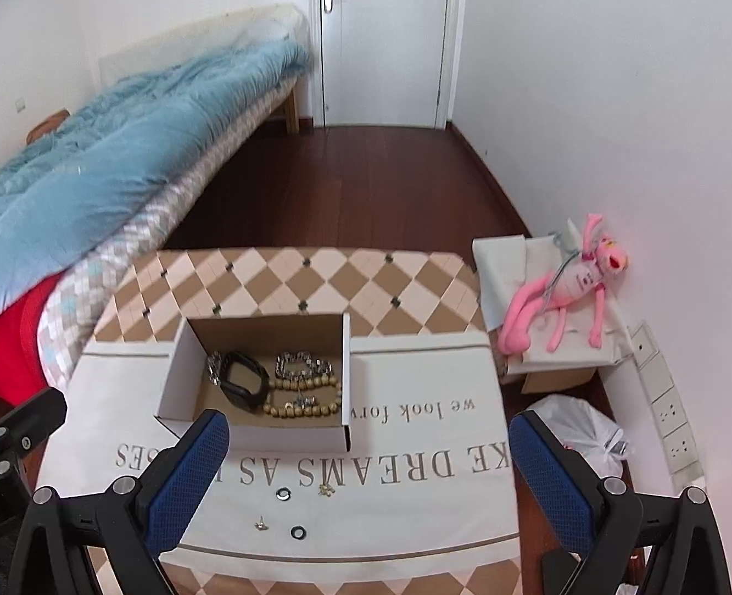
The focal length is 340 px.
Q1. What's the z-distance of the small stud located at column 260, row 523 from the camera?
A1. about 25 centimeters

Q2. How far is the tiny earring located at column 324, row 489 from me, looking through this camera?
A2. about 28 centimeters

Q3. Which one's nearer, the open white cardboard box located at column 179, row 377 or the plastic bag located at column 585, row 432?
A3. the open white cardboard box

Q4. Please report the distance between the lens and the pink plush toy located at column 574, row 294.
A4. about 73 centimeters

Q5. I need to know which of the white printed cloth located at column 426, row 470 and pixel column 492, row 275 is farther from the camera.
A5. pixel column 492, row 275

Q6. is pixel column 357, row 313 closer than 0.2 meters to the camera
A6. no

